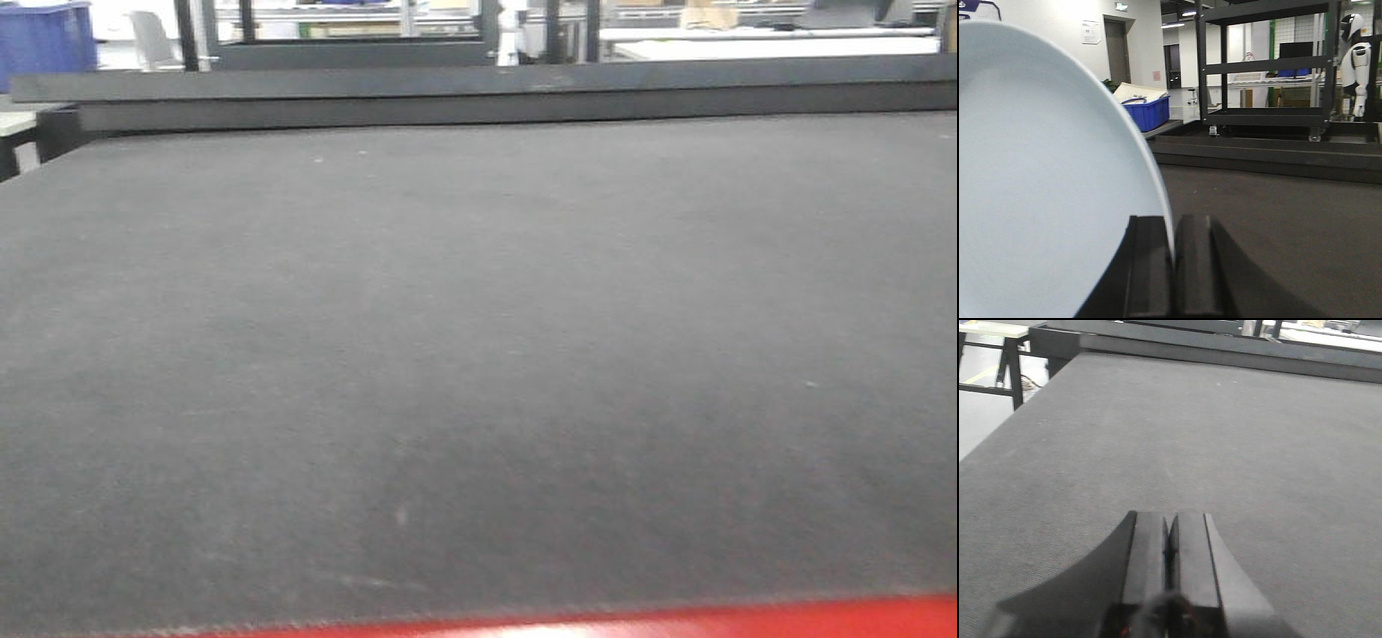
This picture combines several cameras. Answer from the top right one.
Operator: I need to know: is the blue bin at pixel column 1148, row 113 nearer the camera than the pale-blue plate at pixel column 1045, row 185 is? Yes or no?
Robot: no
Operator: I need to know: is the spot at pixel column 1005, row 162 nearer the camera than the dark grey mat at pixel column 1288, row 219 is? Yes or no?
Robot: yes
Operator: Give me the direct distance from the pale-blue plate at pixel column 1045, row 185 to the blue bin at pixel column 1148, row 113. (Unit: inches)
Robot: 65.6 in
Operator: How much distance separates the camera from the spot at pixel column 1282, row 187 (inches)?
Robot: 36.6 in
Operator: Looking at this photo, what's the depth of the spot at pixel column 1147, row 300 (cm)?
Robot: 7.4 cm
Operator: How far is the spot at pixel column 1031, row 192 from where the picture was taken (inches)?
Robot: 6.2 in
